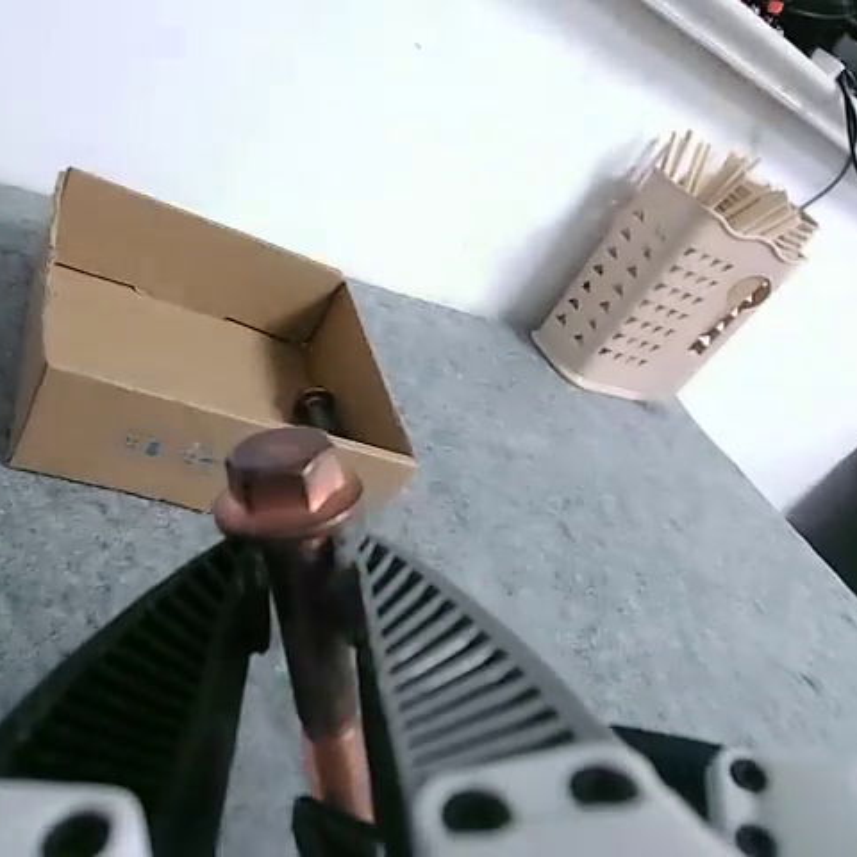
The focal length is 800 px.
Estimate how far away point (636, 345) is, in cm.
65.1
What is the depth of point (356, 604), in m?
0.111
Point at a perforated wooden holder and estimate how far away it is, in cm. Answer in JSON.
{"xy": [666, 288], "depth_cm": 61.8}
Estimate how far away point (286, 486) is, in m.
0.110
